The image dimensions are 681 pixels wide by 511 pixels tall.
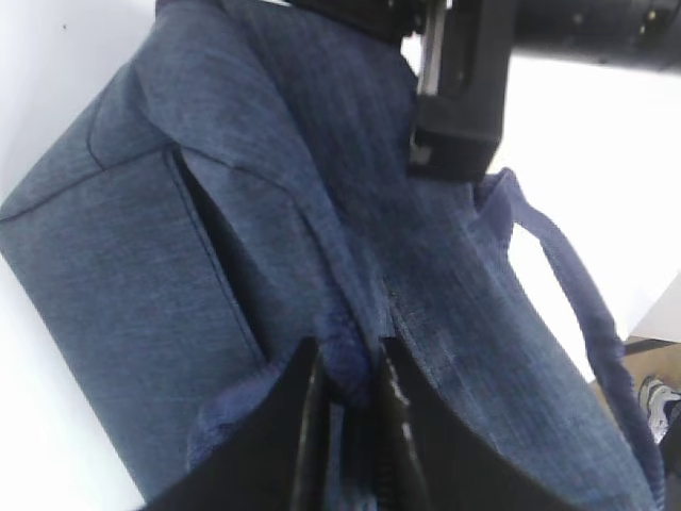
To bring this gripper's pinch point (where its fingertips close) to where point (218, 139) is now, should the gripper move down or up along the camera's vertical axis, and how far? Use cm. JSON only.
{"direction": "up", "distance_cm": 5.5}

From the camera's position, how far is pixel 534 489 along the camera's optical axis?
0.213ft

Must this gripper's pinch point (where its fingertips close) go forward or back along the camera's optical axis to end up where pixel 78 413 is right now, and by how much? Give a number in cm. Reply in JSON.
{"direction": "forward", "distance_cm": 14.1}

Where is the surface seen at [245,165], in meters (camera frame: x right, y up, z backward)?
(-0.019, 0.015, -0.106)

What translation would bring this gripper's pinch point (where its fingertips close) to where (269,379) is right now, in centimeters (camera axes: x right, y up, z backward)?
(-1.9, 0.2, -0.2)

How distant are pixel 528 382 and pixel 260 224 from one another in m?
0.07

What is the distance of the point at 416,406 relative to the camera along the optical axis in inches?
3.40

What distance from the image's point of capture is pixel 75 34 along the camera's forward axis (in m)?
0.26

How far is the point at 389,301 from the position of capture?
124 mm

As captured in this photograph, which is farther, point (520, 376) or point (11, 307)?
point (11, 307)

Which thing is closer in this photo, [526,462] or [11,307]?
[526,462]

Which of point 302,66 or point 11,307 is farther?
point 11,307

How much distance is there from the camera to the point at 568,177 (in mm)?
422

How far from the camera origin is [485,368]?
0.417ft

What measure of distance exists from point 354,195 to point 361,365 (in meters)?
0.04

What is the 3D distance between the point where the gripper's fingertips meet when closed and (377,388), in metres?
0.02

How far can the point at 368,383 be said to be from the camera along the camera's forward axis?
0.11 meters

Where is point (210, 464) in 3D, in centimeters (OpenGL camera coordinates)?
(-1.7, -3.0, -7.1)

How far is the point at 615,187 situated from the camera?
453 mm

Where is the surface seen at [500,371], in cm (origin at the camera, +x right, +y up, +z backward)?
(3.9, -3.2, -12.7)

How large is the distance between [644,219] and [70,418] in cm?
47.1

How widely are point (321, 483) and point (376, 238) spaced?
0.05 metres

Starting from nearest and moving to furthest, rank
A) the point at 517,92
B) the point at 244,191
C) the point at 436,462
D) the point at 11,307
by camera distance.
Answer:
the point at 436,462 < the point at 244,191 < the point at 11,307 < the point at 517,92

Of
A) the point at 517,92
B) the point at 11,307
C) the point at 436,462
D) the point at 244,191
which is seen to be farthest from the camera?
the point at 517,92

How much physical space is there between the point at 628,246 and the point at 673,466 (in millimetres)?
226

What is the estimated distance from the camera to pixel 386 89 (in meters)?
0.12

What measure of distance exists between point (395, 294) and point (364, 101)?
0.149 ft
